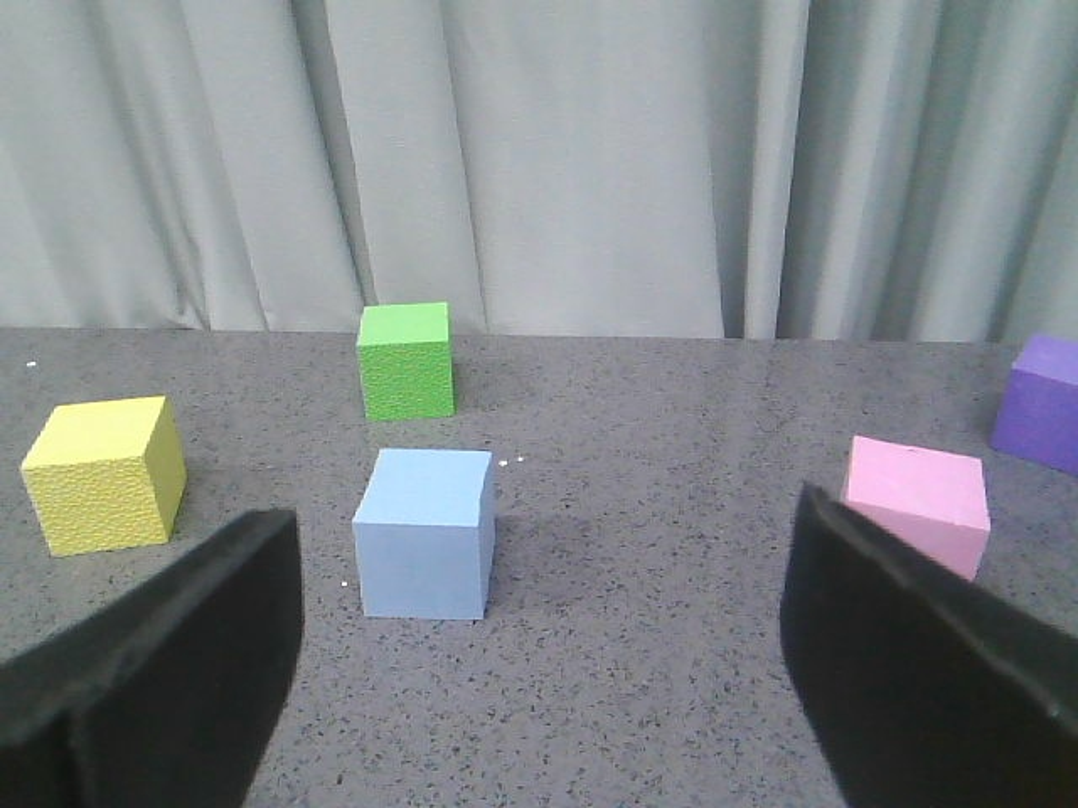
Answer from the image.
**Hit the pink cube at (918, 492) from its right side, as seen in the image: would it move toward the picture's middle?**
yes

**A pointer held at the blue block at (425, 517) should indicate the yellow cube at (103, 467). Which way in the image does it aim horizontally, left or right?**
left

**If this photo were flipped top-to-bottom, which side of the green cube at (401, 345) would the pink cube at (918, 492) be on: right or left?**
right

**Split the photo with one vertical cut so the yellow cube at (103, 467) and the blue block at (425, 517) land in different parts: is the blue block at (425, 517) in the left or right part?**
right

